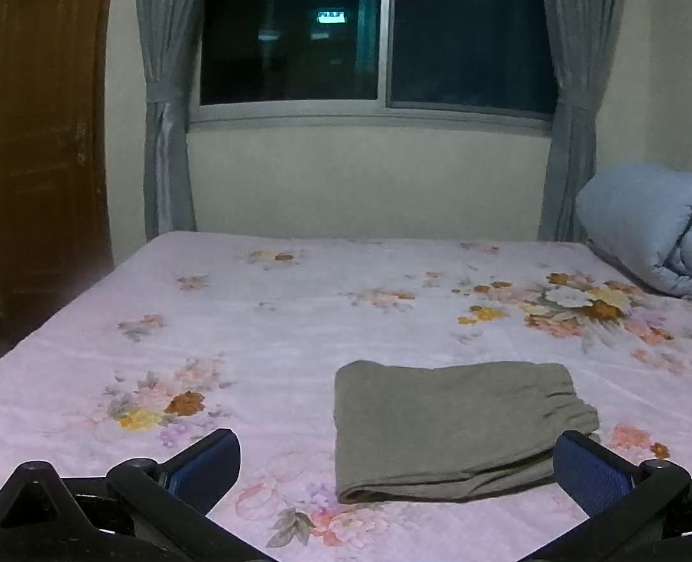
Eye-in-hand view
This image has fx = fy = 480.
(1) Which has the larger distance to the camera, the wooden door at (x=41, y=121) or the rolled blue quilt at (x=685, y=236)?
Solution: the wooden door
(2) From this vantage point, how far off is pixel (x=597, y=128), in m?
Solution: 1.913 m
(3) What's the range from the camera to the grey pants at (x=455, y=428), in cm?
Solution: 54.9 cm
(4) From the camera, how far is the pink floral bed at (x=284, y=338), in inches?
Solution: 34.8 in
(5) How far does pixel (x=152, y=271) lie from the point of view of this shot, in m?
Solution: 1.262 m
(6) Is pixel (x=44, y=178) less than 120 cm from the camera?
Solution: no
